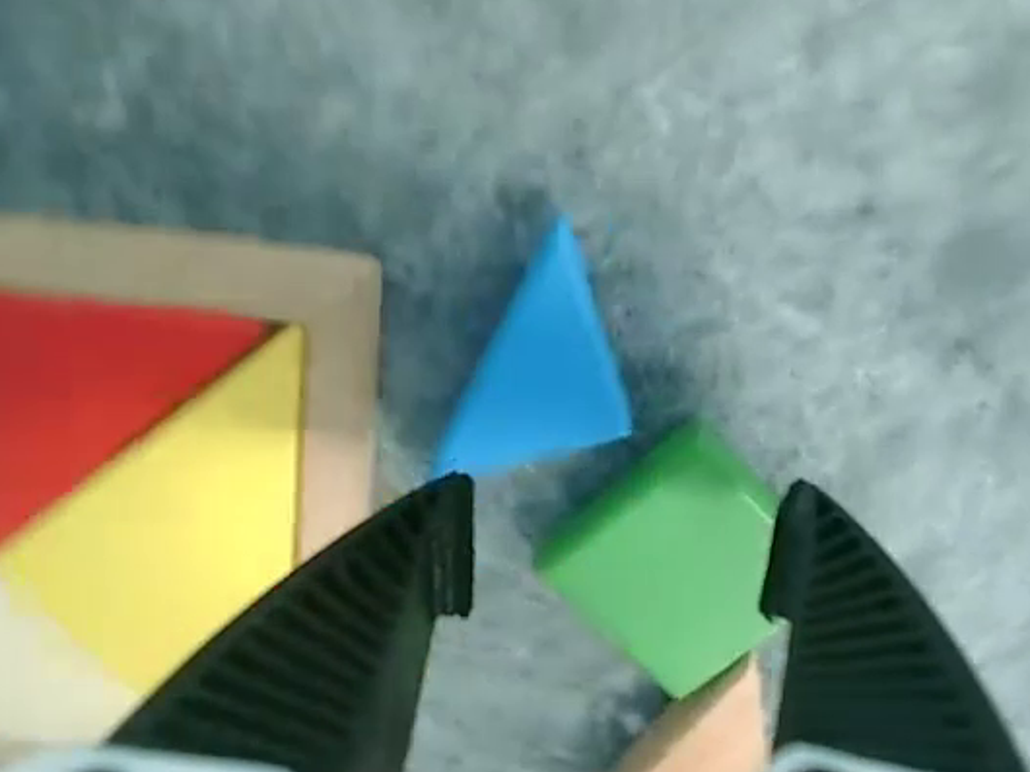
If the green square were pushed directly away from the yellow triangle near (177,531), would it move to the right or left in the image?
right
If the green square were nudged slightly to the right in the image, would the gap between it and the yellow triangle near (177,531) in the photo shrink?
no
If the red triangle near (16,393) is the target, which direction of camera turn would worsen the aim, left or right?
right
